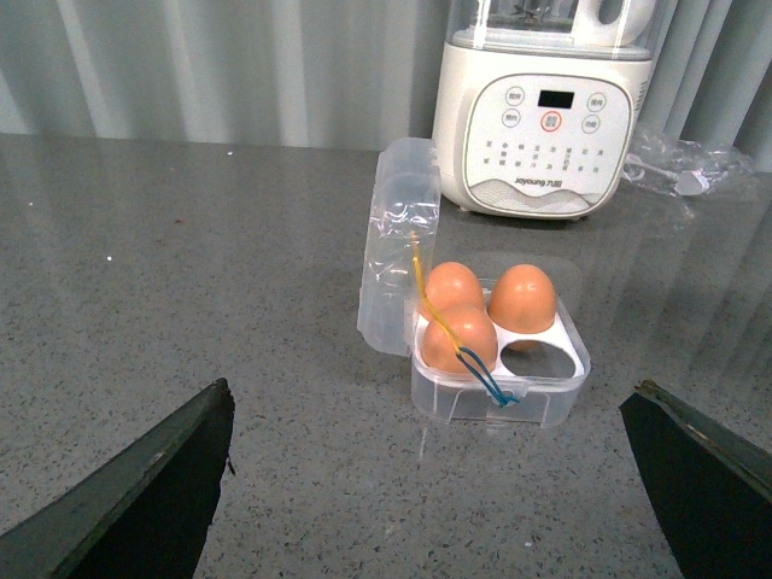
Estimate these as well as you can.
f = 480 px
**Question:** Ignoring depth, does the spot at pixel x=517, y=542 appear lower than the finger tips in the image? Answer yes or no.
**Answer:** yes

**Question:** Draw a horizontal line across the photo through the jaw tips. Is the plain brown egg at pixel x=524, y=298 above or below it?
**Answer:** above

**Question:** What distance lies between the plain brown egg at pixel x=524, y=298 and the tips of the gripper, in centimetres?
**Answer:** 21

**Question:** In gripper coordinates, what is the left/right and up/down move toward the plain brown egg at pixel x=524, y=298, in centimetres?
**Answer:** right 8 / down 8

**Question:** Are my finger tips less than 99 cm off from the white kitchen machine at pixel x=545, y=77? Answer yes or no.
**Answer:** yes

